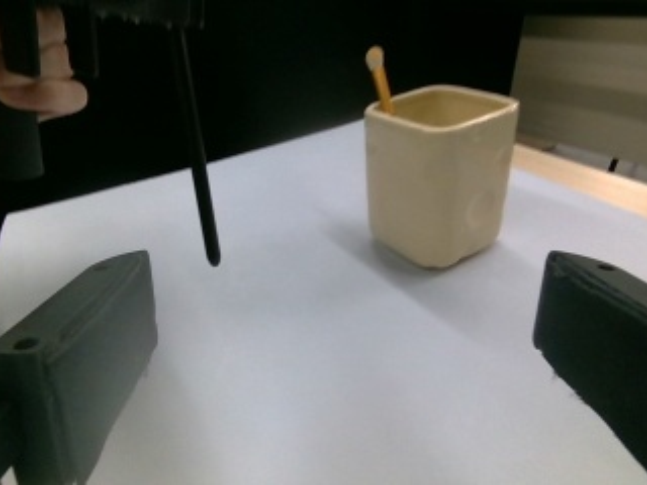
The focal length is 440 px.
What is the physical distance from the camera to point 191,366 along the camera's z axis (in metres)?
0.268

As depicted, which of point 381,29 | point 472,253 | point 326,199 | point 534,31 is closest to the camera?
point 472,253

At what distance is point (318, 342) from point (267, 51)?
69.8cm

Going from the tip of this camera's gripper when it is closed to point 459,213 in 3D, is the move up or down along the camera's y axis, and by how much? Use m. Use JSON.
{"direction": "up", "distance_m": 0.026}

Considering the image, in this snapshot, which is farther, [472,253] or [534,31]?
[534,31]

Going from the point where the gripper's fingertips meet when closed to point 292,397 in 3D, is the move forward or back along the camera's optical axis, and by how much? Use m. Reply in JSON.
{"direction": "forward", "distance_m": 0.130}

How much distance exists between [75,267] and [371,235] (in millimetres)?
258

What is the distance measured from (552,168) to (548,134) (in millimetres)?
1180

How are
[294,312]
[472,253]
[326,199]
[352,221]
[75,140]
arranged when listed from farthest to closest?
[75,140]
[326,199]
[352,221]
[472,253]
[294,312]

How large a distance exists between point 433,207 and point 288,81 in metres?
0.665

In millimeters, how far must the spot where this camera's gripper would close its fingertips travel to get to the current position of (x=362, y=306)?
193

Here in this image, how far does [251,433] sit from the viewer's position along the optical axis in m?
0.226

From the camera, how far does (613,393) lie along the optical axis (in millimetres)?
78

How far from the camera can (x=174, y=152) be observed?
821 millimetres

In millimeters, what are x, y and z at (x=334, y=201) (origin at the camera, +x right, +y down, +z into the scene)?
(11, -41, 436)

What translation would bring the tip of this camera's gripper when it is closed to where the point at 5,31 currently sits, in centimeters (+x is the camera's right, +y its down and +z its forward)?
(-12.2, -8.5, 4.4)

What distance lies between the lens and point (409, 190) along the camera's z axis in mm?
297

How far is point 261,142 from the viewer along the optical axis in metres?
0.896

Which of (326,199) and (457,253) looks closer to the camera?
(457,253)

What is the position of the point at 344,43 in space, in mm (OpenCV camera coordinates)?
(43, -408, 899)

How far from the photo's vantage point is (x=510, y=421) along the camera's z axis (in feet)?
0.723

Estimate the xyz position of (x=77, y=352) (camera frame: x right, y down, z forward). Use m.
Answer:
(-0.035, 0.016, 0.062)

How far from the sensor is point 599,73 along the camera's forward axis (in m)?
1.317

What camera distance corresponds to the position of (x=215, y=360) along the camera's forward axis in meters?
0.271

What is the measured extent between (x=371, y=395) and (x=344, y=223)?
0.186 meters

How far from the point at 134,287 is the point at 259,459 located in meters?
0.165

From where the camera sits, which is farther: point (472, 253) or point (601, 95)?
point (601, 95)
